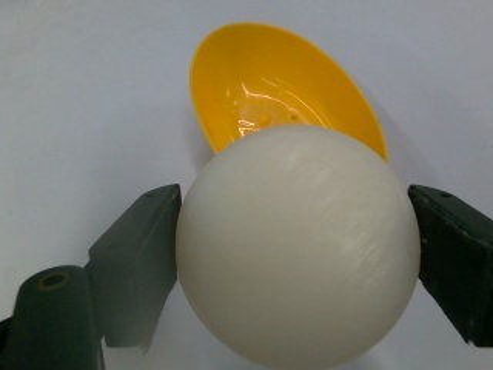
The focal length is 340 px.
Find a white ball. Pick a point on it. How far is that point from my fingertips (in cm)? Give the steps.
Where the fingertips would meet: pixel (290, 204), depth ≈ 11.2 cm
White ball: pixel (298, 232), depth ≈ 7.4 cm
Ahead = object depth − fingertip depth = 7.4 − 11.2 = -3.8 cm
Right of the fingertips ≈ -0.1 cm
Down from the fingertips ≈ 0.4 cm
Straight-line distance = √(ahead² + right² + down²) = √((-3.8)² + (-0.1)² + 0.4²) = 3.8 cm
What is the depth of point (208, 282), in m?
0.078
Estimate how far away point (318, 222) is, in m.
0.075
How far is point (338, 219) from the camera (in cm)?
7.5
